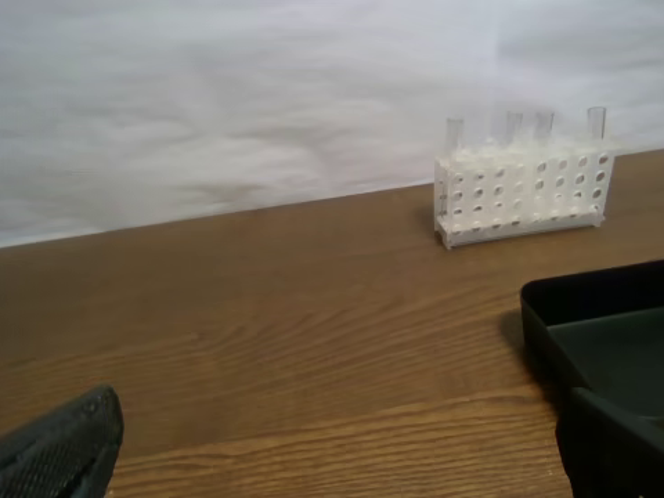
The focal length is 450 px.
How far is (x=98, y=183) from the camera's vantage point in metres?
0.60

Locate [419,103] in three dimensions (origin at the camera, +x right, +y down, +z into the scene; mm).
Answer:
(117, -193, 592)

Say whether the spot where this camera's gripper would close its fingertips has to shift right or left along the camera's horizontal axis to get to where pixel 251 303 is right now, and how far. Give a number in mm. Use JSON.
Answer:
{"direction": "left", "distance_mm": 81}

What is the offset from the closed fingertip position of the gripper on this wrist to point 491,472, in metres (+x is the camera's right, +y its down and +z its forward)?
(0.094, 0.097, 0.167)

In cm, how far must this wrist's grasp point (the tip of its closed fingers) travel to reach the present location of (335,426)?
22.7

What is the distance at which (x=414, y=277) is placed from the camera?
45.2 centimetres

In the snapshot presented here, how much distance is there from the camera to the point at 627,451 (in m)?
0.07

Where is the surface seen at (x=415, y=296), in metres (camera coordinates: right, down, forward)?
(0.079, 0.045, 0.424)

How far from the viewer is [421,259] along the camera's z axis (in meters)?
0.48

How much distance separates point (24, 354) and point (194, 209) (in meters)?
0.28

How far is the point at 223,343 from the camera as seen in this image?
1.298 ft

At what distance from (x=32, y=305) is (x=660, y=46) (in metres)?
0.84

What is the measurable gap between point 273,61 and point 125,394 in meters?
0.41

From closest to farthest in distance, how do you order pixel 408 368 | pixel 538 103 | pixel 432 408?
pixel 432 408 < pixel 408 368 < pixel 538 103

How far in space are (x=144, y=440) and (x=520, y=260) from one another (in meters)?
0.38

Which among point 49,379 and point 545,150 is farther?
point 545,150

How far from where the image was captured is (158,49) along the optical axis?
1.733ft

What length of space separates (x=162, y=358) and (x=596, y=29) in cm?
64.5

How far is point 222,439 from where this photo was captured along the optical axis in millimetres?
308

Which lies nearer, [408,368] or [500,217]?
[408,368]

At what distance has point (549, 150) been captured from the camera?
1.520 feet

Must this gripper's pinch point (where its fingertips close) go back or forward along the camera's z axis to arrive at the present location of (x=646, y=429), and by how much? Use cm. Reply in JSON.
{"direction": "back", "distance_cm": 2.2}

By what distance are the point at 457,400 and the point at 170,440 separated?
0.663 ft

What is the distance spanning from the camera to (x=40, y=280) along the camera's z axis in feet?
1.74

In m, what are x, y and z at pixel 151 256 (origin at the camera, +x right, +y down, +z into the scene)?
(-0.222, 0.009, 0.554)

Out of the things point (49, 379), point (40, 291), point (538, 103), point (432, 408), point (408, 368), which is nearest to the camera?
point (432, 408)

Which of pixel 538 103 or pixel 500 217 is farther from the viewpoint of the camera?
pixel 538 103
